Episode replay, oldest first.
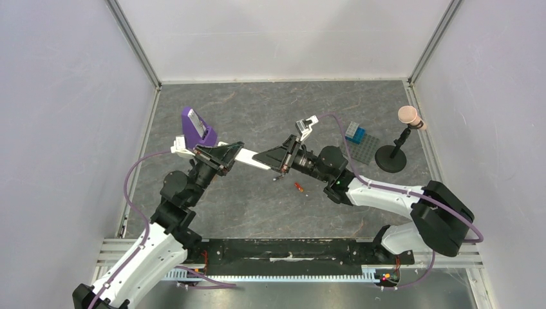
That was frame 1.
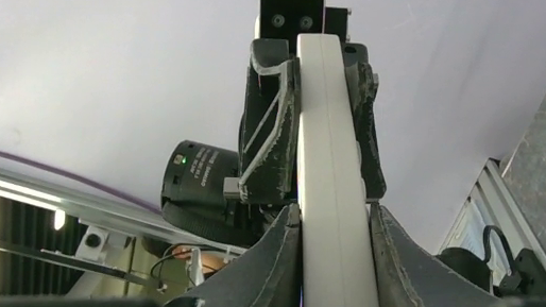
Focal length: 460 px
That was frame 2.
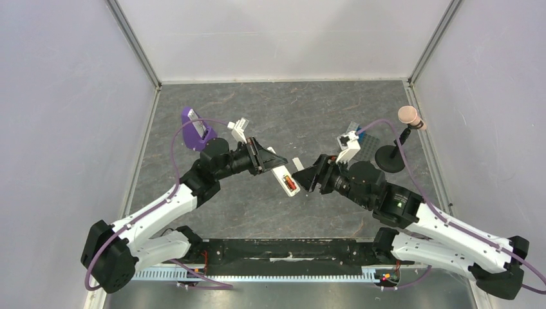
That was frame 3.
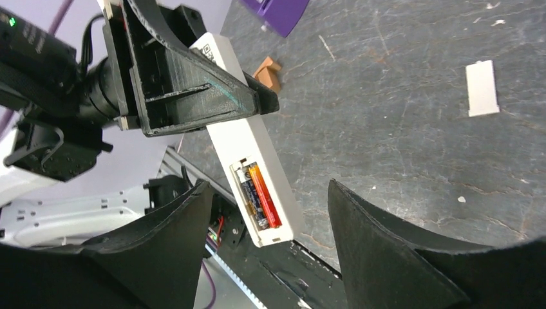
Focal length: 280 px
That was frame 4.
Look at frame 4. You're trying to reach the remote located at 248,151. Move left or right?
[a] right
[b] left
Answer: [b] left
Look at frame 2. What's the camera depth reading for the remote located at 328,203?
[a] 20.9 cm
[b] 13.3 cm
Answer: [b] 13.3 cm
